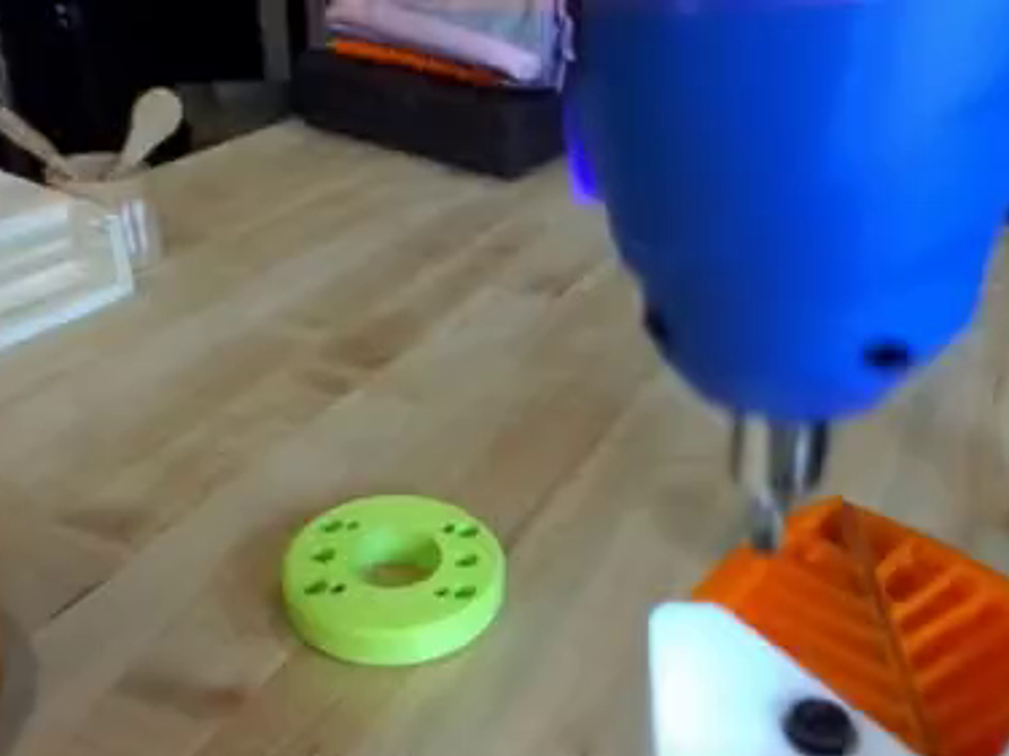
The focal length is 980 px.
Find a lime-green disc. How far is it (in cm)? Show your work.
Location: (394, 563)
Endpoints: (283, 579), (504, 579)
Size in pixels = 504 - 283 = 221 px
Actual size ≈ 8.7 cm
Distance from the camera = focal length × actual size / size in pixels = 980 × 8.7 / 221 = 38.6 cm
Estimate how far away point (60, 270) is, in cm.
57.8
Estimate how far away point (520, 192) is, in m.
0.82
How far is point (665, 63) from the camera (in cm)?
8.3
